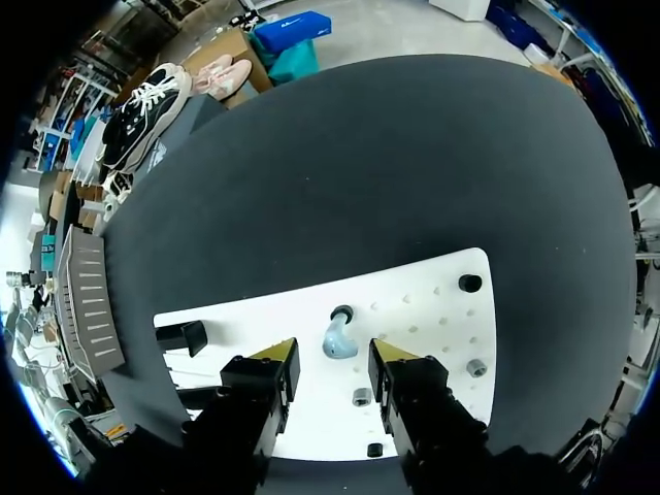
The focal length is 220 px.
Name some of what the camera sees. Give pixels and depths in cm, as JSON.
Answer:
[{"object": "board", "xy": [433, 310], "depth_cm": 12.1}, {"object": "light blue earbud", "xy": [339, 338], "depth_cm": 9.9}]

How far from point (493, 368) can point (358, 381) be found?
10.1cm

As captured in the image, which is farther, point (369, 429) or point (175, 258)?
point (175, 258)

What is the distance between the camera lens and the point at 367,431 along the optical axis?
12.5cm

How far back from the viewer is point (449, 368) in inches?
4.62

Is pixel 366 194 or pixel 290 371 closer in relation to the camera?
pixel 290 371

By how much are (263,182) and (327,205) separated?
0.178ft

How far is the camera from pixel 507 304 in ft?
0.386

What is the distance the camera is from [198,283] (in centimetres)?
16.0

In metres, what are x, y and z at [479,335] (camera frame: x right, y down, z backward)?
(0.096, 0.051, -0.115)

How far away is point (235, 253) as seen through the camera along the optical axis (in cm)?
15.3

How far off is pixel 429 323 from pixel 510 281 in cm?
7.2

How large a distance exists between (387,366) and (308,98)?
19.6 cm

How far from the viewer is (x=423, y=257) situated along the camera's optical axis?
0.427ft

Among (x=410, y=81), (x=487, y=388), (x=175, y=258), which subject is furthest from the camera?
(x=175, y=258)

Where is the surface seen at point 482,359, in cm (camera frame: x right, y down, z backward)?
(10.2, 7.0, -11.3)

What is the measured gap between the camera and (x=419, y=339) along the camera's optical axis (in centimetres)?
12.2

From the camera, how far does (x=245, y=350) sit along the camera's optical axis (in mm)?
142
